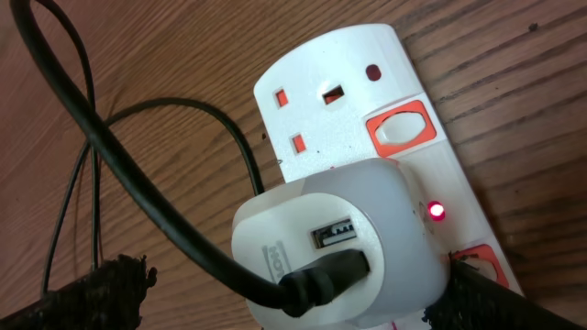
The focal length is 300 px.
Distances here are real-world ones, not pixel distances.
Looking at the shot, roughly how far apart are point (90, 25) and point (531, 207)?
13.37 inches

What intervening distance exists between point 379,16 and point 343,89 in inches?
1.78

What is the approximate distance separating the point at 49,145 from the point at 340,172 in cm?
34.6

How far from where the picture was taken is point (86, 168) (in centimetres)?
26.9

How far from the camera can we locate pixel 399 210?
0.077m

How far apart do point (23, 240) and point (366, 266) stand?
434 millimetres

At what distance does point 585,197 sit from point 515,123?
3.2cm

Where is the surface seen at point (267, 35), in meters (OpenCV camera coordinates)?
(-0.013, -0.071, 0.165)

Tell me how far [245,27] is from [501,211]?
0.513ft

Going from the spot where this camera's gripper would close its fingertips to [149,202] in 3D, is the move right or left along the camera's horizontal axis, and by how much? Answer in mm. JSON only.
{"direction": "left", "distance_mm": 27}

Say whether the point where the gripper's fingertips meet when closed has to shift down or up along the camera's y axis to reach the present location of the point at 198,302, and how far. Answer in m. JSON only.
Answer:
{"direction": "down", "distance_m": 0.057}

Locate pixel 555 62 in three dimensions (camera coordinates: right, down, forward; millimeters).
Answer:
(92, -35, 103)

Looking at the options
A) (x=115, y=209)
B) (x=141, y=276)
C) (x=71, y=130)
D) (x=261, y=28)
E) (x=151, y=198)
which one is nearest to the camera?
(x=151, y=198)

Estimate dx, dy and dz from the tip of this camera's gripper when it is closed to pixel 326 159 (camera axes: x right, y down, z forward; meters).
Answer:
(0.014, -0.036, 0.025)

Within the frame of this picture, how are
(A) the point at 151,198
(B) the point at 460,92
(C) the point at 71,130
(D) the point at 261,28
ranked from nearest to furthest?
(A) the point at 151,198, (B) the point at 460,92, (D) the point at 261,28, (C) the point at 71,130

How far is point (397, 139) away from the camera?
0.108 metres

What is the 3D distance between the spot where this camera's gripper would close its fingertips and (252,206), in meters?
0.026

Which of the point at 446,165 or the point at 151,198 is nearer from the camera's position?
the point at 151,198

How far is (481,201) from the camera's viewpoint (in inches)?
4.49

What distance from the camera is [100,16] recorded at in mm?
255

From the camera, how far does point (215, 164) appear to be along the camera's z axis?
0.186 m

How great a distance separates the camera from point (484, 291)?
0.072 m

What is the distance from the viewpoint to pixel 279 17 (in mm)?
160

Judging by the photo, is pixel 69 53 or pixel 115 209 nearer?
pixel 115 209

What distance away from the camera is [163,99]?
208 millimetres

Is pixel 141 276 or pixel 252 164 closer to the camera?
pixel 141 276

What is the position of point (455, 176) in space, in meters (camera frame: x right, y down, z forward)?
(0.057, 0.004, 0.102)
